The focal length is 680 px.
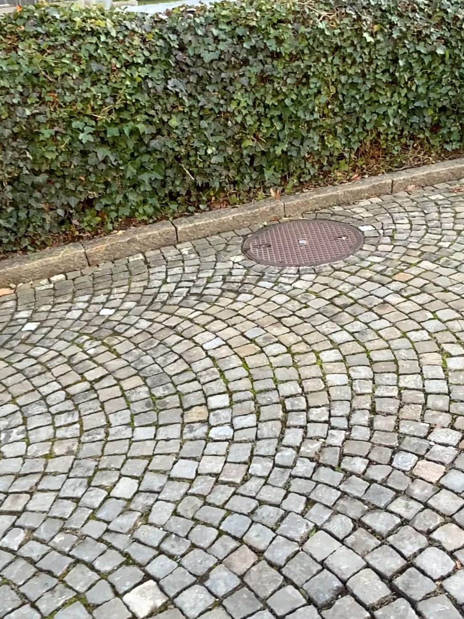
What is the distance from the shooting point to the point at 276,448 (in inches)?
97.9

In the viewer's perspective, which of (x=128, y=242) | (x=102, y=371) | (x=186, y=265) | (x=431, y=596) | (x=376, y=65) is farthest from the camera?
(x=376, y=65)

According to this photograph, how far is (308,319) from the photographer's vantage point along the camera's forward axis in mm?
3309

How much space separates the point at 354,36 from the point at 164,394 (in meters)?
2.99

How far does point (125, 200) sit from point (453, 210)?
2095 mm

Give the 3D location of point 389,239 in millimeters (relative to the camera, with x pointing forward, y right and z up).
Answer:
(4062, 937, 417)

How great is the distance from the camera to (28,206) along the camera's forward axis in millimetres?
4263

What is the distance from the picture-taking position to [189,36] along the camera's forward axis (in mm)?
4310

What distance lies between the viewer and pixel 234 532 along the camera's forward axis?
84.8 inches

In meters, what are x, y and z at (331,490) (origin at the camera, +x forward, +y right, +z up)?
(2.26, 0.33, -0.60)

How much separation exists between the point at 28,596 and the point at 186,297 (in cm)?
195

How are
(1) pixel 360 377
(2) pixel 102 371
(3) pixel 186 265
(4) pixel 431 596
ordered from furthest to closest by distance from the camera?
1. (3) pixel 186 265
2. (2) pixel 102 371
3. (1) pixel 360 377
4. (4) pixel 431 596

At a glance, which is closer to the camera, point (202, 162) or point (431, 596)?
point (431, 596)

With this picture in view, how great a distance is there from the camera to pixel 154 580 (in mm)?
2019

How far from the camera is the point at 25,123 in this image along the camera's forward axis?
408 cm

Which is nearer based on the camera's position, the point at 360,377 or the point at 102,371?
the point at 360,377

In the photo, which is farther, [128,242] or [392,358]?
[128,242]

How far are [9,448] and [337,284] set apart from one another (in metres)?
1.84

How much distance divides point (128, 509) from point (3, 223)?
2497 mm

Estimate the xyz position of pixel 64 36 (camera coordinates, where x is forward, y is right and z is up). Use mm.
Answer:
(4151, -1001, 1628)

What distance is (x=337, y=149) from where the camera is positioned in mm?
4831

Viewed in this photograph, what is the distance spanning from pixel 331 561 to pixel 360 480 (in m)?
0.36

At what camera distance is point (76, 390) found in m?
3.02
